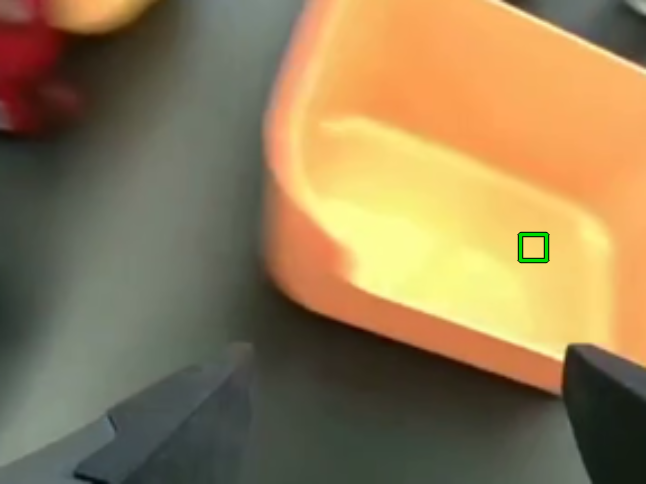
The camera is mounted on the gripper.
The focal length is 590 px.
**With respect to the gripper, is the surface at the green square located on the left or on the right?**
right

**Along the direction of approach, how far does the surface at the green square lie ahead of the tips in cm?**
about 31.0 cm

